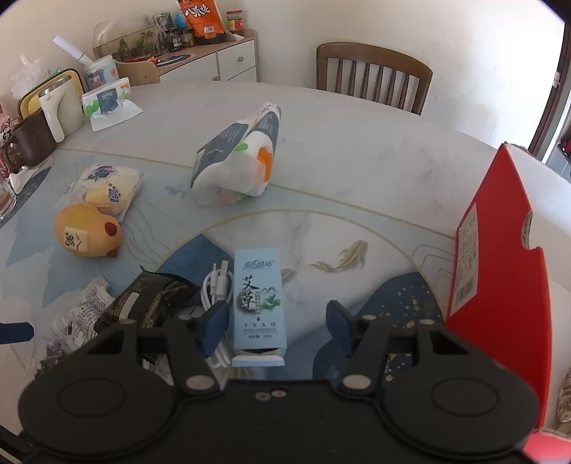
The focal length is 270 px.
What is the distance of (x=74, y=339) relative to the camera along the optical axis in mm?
153

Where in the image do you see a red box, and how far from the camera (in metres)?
(500, 286), 0.110 metres

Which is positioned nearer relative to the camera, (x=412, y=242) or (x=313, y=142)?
(x=412, y=242)

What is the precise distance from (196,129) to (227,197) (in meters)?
0.190

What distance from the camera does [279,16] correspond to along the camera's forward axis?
2.597 feet

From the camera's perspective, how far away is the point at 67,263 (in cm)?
21.1

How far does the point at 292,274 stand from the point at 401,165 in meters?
0.206

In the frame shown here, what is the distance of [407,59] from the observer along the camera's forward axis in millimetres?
713

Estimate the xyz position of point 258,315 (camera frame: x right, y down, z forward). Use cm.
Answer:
(-1.3, 4.1, 15.0)

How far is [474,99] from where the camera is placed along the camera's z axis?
73.1 centimetres

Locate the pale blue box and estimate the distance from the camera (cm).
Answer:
[259,307], 15.3 cm

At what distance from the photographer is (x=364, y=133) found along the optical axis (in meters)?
0.342

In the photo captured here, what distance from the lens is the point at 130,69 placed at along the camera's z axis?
543 mm

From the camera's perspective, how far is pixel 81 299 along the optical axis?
18.3 centimetres

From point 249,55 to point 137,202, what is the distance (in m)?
0.993

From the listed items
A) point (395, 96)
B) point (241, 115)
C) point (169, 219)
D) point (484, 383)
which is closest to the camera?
point (484, 383)

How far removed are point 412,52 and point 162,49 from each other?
38.10 inches

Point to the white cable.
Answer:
[216,289]

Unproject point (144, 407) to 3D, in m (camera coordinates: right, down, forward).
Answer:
(-0.029, 0.035, 0.044)
